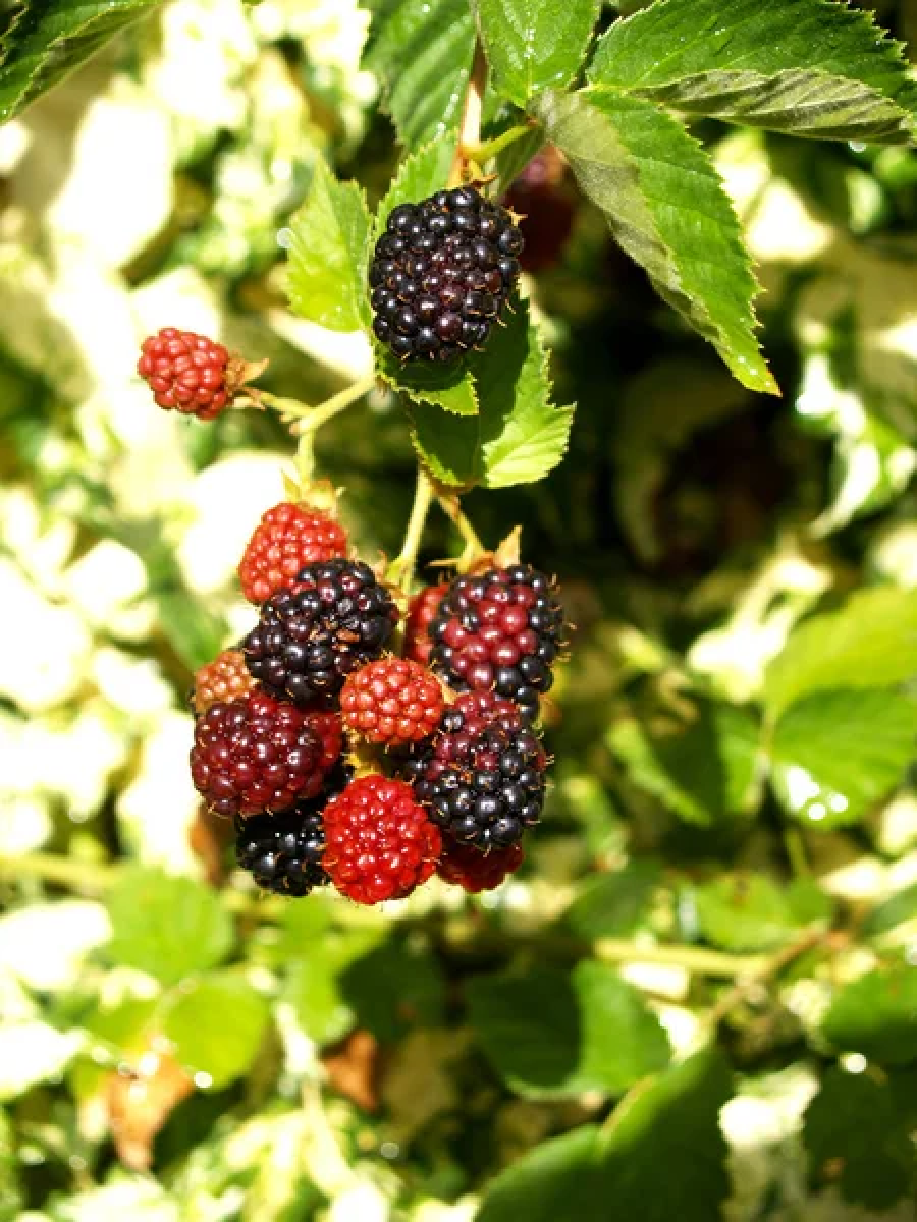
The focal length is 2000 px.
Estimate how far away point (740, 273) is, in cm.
23.3
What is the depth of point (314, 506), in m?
0.253
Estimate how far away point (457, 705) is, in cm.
24.1
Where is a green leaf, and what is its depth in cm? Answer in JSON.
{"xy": [665, 214], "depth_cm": 23.7}
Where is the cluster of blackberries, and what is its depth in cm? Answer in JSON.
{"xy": [380, 705], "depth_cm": 22.8}
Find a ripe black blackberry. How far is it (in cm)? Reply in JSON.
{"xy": [443, 273], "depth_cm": 22.4}
